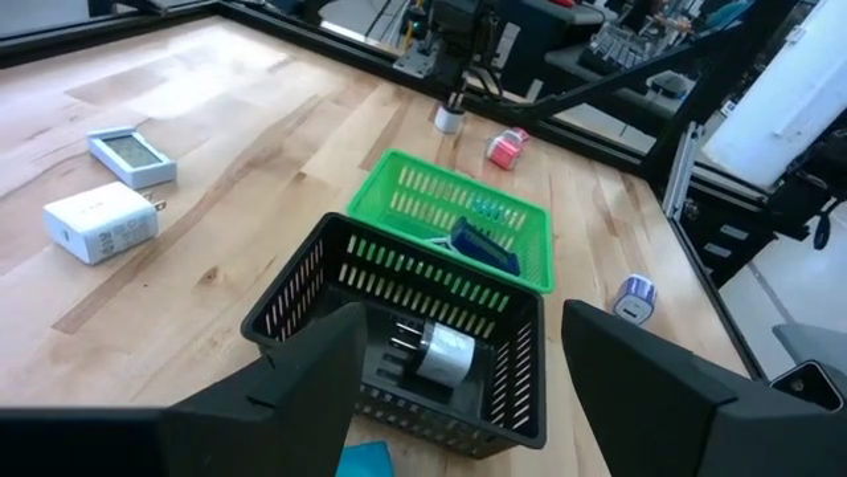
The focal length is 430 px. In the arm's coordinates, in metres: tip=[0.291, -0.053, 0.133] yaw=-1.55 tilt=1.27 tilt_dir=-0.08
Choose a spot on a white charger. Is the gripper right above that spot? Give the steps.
White charger: at (101, 220)
Going straight down, the gripper lands: below the picture
Gap right in the picture ≈ -0.174 m
Gap up in the picture ≈ 0.130 m
Picture right, in the arm's axes = (cos(yaw), sin(yaw)) = (cos(-1.55), sin(-1.55)) = (0.021, -1.000)
Picture up, in the arm's axes = (-sin(yaw), cos(yaw)) = (1.000, 0.021)
Move = gap right × picture right + gap up × picture up = -0.174 × (0.021, -1.000) + 0.130 × (1.000, 0.021) = (0.126, 0.177) m
New position = tip + move = (0.291, -0.053) + (0.126, 0.177) = (0.417, 0.124) m
Length of the move = √(0.126² + 0.177²) = 0.217 m
Lined up (within 0.02 m)? 0.217 ≥ 0.02, so no
